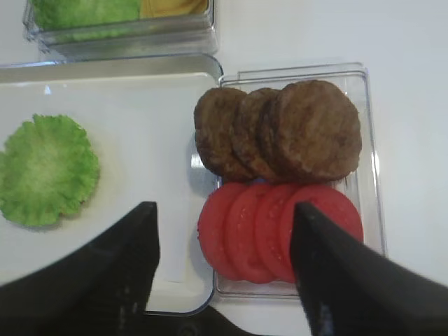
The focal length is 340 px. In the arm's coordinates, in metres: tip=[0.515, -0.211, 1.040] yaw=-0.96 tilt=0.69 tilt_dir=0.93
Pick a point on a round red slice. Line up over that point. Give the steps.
Round red slice: at (240, 222)
Where the gripper would land: (275, 240)
Offset right in the picture: about -0.027 m
Offset up in the picture: about 0.015 m
Picture right, in the arm's axes = (cos(yaw), sin(yaw)) = (cos(-0.96), sin(-0.96)) = (0.574, -0.819)
Picture up, in the arm's axes = (-sin(yaw), cos(yaw)) = (0.819, 0.574)
Move = offset right * picture right + offset up * picture up = -0.027 * (0.574, -0.819) + 0.015 * (0.819, 0.574) = (-0.003, 0.031) m
Goal = tip + move = (0.515, -0.211) + (-0.003, 0.031) = (0.512, -0.180) m
Length of the move = sqrt((-0.003)^2 + 0.031^2) = 0.031 m
Lined up already (within 0.02 m)? 0.031 >= 0.02, so no
